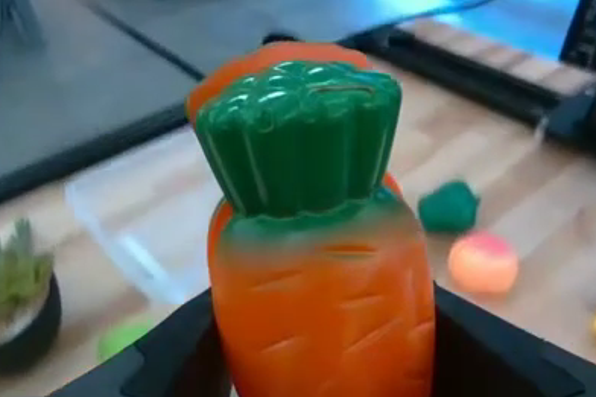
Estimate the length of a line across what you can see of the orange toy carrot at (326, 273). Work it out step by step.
Physical size ≈ 3.4 cm
Edges: (213, 288), (426, 261)
Size in the image = √((426 - 213)² + (288 - 261)²) = 215 px
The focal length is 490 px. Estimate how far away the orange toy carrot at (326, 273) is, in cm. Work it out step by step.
Distance from the camera = focal length · physical size / size in the image = 490 · 3.4 / 215 = 7.7 cm
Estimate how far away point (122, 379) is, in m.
0.064
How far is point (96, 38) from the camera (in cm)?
290.8
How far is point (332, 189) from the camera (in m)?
0.071
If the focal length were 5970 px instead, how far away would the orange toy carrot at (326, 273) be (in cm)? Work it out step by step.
Distance from the camera = focal length · physical size / size in the image = 5970 · 3.4 / 215 = 94.4 cm
